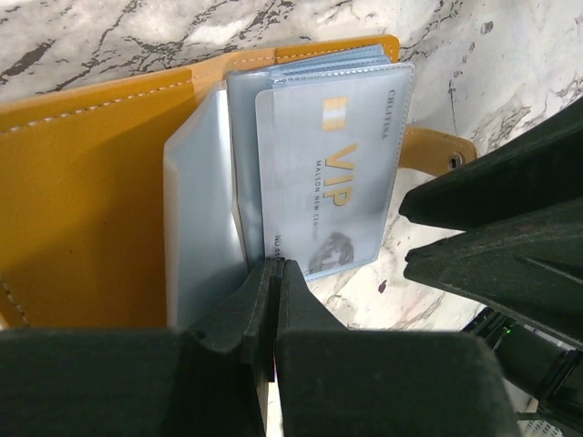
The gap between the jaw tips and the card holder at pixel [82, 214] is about 7.7 centimeters.
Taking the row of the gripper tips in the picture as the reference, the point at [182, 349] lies below it.
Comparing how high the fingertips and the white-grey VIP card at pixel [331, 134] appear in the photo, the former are lower.
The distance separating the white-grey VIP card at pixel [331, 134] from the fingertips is 5.9 centimeters.
